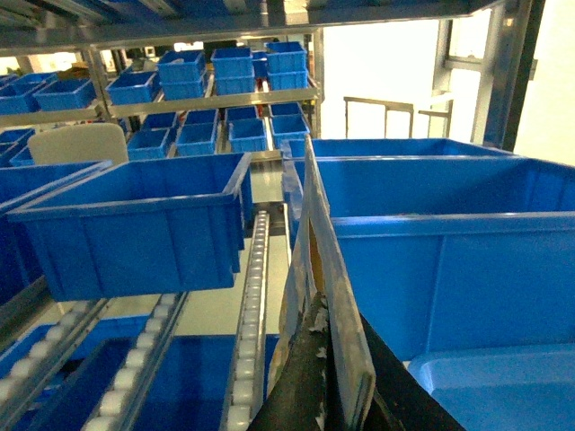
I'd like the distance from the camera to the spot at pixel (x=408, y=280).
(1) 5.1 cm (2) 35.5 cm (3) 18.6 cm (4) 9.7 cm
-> (2)
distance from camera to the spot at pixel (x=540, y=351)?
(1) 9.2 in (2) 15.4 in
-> (2)
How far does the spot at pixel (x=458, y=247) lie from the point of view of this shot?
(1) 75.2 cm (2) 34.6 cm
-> (2)
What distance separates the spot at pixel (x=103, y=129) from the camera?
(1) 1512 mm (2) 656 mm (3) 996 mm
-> (1)
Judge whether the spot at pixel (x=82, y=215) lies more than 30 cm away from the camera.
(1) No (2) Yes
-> (2)
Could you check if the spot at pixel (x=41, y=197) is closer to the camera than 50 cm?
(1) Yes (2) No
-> (2)
